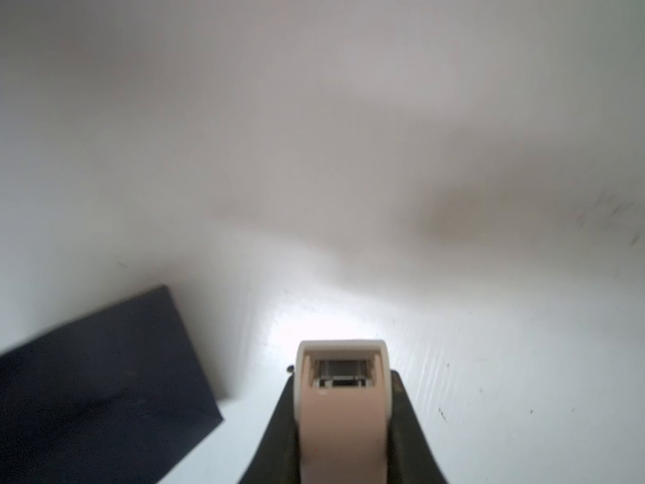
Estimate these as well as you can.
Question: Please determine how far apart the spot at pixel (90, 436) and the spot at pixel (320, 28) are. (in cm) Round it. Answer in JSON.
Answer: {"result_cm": 24}

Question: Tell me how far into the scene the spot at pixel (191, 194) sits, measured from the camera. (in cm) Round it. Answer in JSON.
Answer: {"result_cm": 18}

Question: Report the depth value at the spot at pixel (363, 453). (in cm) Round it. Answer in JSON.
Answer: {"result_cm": 6}

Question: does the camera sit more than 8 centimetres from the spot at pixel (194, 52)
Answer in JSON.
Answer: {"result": true}

